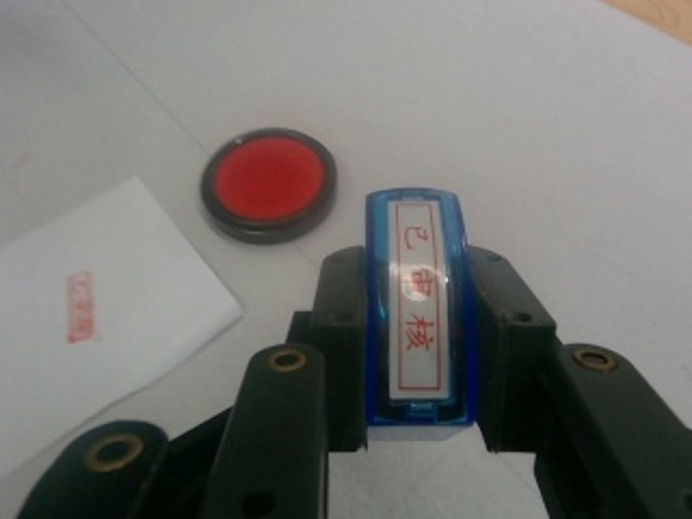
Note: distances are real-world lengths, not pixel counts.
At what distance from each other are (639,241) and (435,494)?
158 mm

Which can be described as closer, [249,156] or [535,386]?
[535,386]

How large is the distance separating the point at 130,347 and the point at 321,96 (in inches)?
7.06

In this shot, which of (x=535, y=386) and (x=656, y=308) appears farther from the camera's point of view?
(x=656, y=308)

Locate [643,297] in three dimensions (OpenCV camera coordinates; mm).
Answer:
(138, 18, 210)

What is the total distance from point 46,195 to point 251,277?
0.415 feet

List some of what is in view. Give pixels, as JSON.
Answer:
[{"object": "blue stamp", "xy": [414, 314]}]

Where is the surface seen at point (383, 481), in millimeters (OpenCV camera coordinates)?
(15, 83, 176)

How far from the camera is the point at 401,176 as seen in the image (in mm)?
255

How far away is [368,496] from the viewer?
0.173 m

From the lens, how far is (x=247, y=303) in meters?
0.217

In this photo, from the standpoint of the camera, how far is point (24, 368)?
20.6cm

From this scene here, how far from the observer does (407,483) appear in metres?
0.174

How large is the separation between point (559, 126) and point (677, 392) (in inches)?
6.22

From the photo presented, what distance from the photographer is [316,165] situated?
9.59 inches

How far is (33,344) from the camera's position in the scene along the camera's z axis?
212 mm

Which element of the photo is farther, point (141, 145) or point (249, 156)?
point (141, 145)

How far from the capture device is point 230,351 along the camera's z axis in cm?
20.6
